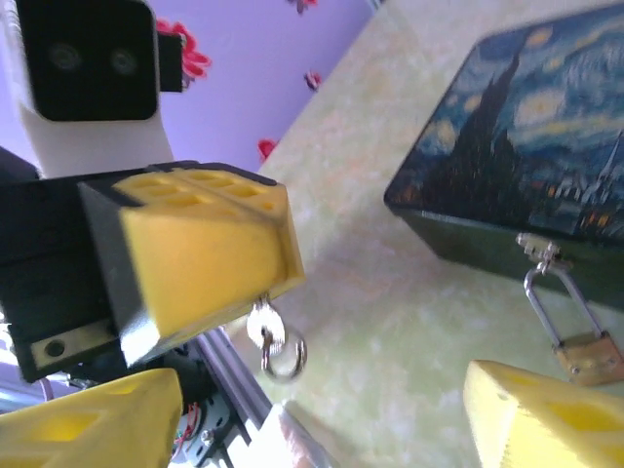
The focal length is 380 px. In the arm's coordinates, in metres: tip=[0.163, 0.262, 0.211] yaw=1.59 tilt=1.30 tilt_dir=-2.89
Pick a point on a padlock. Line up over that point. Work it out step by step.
Padlock: at (585, 356)
Spot straight below the gripper: below the image
Error right in the image ≈ 0.045 m
Error up in the image ≈ 0.060 m
Image right, in the arm's axes = (cos(yaw), sin(yaw)) = (cos(1.59), sin(1.59)) = (-0.019, 1.000)
Image up, in the arm's axes = (-sin(yaw), cos(yaw)) = (-1.000, -0.019)
Move = error right × image right + error up × image up = 0.045 × (-0.019, 1.000) + 0.060 × (-1.000, -0.019) = (-0.061, 0.044) m
Target = tip + move = (0.163, 0.262) + (-0.061, 0.044) = (0.102, 0.306) m
Distance to move = √((-0.061)² + 0.044²) = 0.075 m
Lined up before the move (within 0.02 m)? 0.075 ≥ 0.02, so no
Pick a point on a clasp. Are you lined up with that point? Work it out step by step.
Clasp: at (538, 249)
Spot straight below the gripper: below the image
Error right in the image ≈ 0.053 m
Error up in the image ≈ 0.099 m
Image right, in the arm's axes = (cos(yaw), sin(yaw)) = (cos(1.59), sin(1.59)) = (-0.019, 1.000)
Image up, in the arm's axes = (-sin(yaw), cos(yaw)) = (-1.000, -0.019)
Move = error right × image right + error up × image up = 0.053 × (-0.019, 1.000) + 0.099 × (-1.000, -0.019) = (-0.100, 0.051) m
Target = tip + move = (0.163, 0.262) + (-0.100, 0.051) = (0.063, 0.313) m
Distance to move = √((-0.100)² + 0.051²) = 0.112 m
Lined up (within 0.02 m)? 0.112 ≥ 0.02, so no
